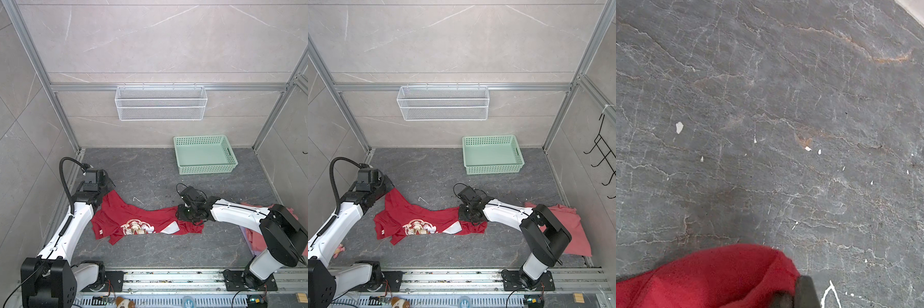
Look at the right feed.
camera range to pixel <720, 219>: 25.6 centimeters
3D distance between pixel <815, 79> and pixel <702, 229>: 19.4 centimeters
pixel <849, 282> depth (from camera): 28.0 centimeters
